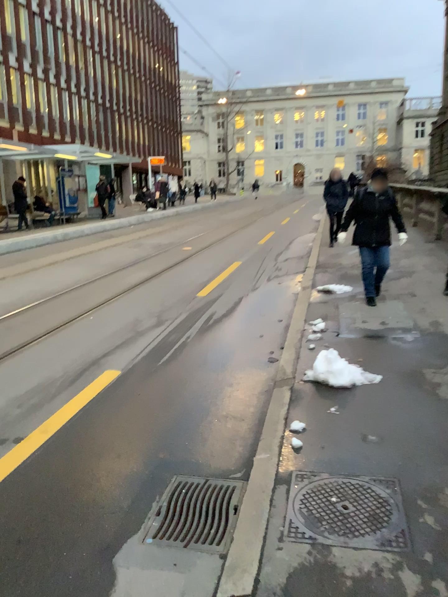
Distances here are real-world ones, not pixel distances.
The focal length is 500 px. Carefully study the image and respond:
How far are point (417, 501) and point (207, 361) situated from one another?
2.42 meters

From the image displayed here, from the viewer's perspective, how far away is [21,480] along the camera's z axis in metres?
2.69

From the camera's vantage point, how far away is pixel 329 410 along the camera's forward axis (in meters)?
3.14

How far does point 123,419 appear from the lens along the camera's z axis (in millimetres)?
3361

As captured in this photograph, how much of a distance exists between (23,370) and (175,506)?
8.02ft

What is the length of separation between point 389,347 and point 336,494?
7.19 feet

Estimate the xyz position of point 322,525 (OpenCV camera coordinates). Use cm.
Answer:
(42, 99, 212)

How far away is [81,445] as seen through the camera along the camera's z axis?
3.04m

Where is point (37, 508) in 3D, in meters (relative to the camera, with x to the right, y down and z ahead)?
(-0.92, 1.07, 2.45)

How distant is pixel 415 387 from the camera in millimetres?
3402

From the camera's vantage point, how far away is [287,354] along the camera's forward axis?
435 cm

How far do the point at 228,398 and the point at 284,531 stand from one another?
5.11 feet

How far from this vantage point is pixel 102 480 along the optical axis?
2668 millimetres

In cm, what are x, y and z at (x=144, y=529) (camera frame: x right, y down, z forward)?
(-36, 108, 226)

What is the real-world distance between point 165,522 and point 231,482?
44 cm

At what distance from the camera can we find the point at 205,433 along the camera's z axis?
10.2ft

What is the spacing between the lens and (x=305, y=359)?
160 inches
